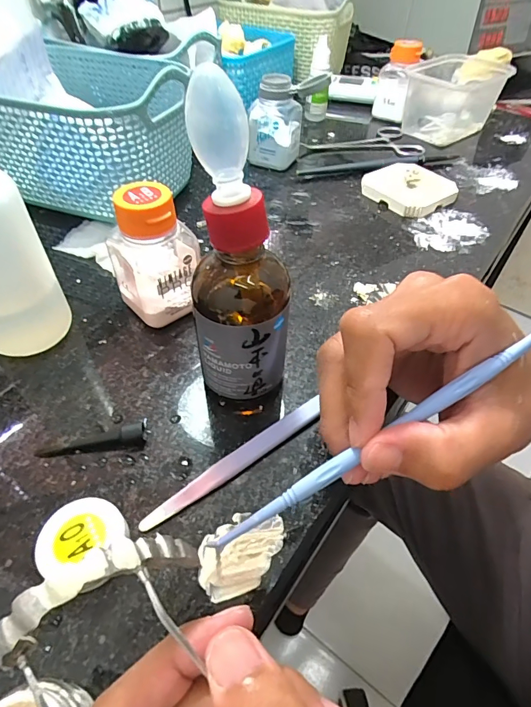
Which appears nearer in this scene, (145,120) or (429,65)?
(145,120)

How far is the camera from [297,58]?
0.502m

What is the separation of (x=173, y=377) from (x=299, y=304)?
0.093 meters

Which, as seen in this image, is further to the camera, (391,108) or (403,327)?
(391,108)

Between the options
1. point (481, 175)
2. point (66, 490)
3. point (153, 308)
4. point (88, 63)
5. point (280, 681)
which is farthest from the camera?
point (481, 175)

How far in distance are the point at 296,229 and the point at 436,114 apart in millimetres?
281

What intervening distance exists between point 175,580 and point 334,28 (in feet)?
1.906

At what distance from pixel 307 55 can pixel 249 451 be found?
51.6cm

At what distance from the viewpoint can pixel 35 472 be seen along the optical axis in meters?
0.183

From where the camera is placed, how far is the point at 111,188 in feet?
0.932

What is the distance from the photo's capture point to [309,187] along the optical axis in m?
0.363

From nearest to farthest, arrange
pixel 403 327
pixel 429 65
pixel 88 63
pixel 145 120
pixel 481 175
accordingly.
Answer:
pixel 403 327 < pixel 145 120 < pixel 88 63 < pixel 481 175 < pixel 429 65

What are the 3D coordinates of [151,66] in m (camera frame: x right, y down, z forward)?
(-0.089, -0.224, 0.320)

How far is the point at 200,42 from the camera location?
35.3cm

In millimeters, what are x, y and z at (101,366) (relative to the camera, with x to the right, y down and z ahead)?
(-90, 7, 224)

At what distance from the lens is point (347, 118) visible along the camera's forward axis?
0.518 meters

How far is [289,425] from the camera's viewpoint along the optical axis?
0.198m

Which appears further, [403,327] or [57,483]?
[57,483]

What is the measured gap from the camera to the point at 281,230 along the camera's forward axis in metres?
0.313

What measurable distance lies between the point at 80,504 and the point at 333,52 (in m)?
0.586

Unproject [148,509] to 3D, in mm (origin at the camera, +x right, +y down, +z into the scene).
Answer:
(-49, 66, 173)

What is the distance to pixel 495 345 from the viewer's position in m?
0.155

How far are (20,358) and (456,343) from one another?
216mm
